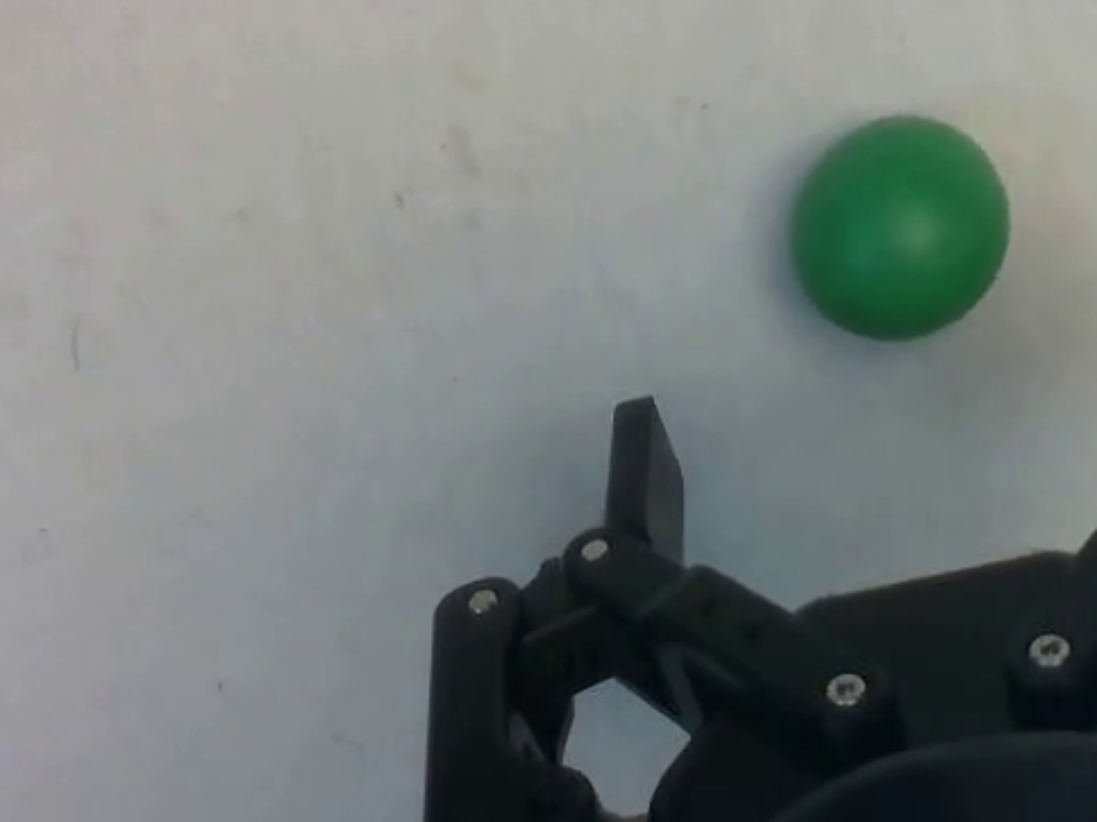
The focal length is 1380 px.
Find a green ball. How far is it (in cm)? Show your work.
Location: (900, 219)
Edges: (820, 309), (981, 148)
Size in pixels = sqrt((981 - 820)**2 + (309 - 148)**2) = 228 px
Real size ~ 4.4 cm
Distance from the camera = focal length * real size / size in pixels = 1380 * 4.4 / 228 = 26.6 cm
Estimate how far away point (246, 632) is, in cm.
36.1
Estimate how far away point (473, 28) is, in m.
0.28
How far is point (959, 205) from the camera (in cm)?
26.6
